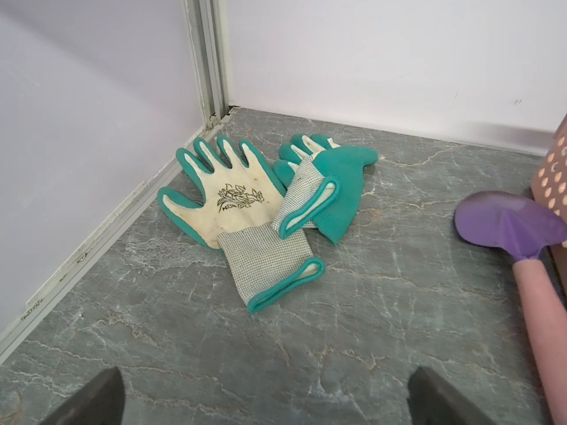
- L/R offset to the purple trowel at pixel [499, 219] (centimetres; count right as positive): 19.7
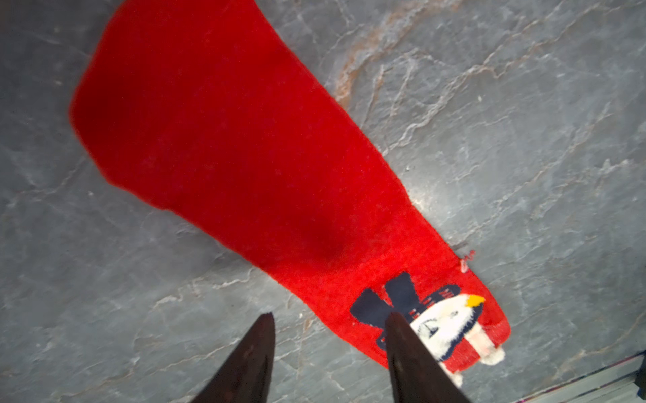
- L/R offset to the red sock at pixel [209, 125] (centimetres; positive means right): -4.5
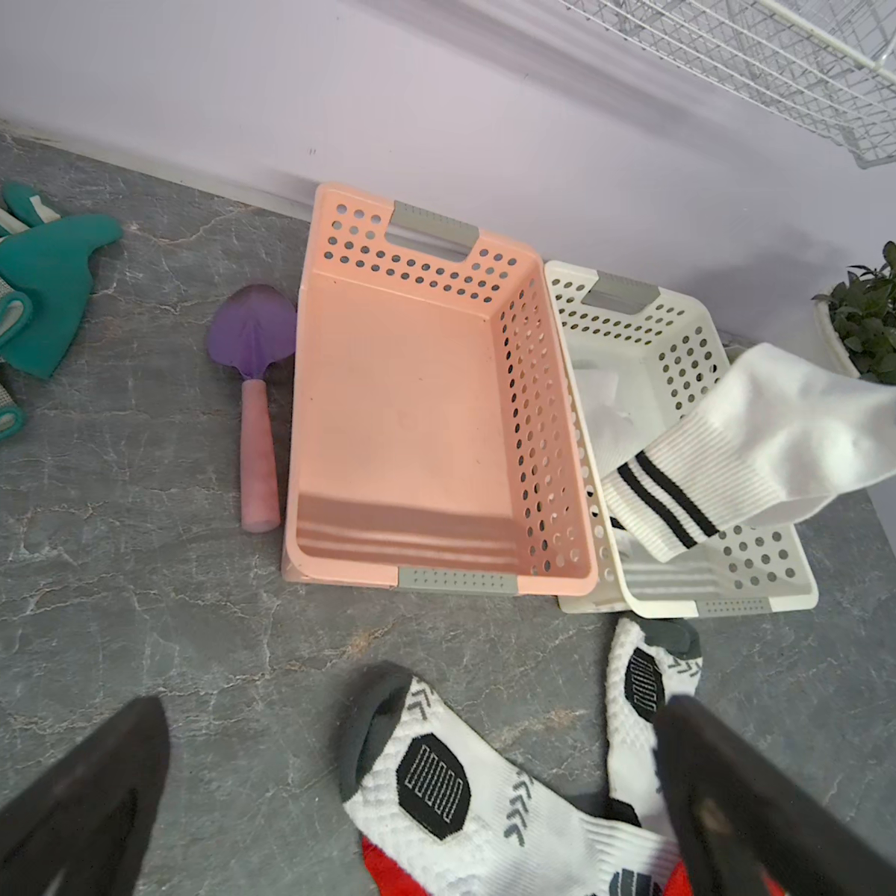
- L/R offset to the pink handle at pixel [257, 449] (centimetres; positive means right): -10.0
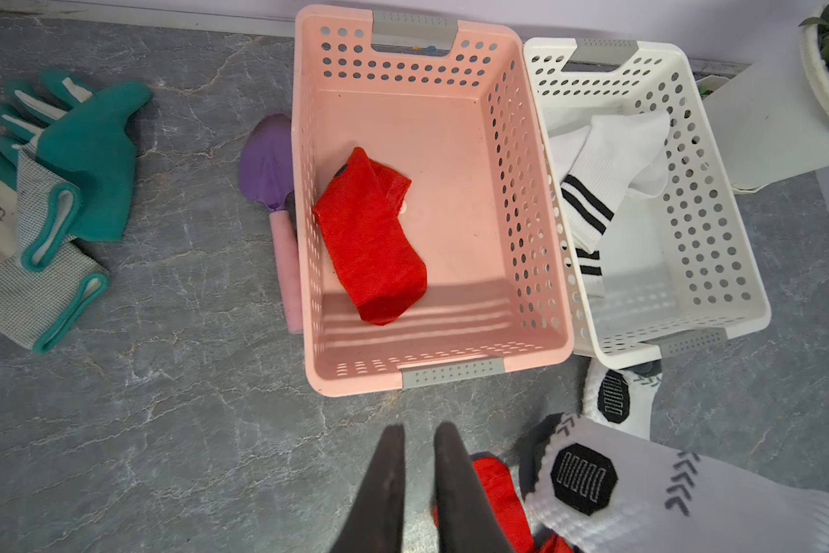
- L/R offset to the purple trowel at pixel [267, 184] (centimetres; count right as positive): -13.3
